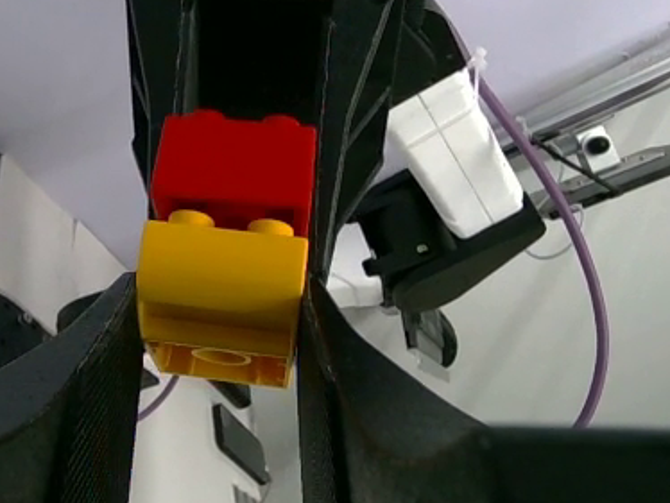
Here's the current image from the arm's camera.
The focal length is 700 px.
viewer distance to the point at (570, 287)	132.9 centimetres.
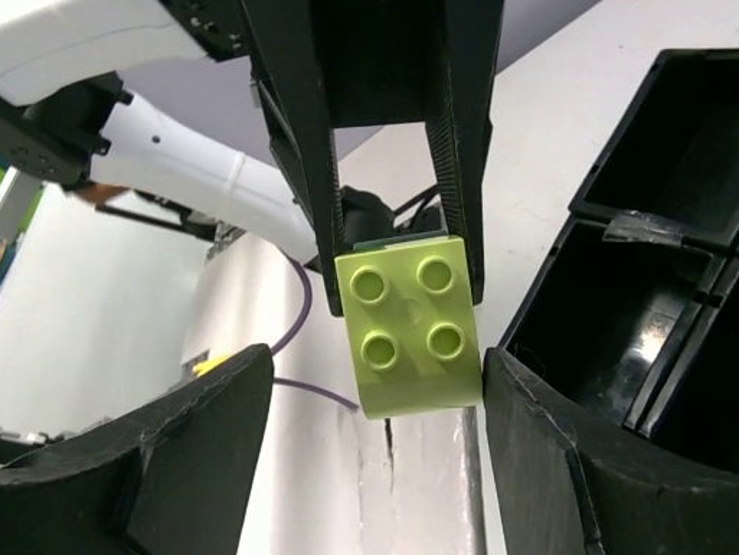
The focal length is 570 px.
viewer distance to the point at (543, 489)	8.3 centimetres.
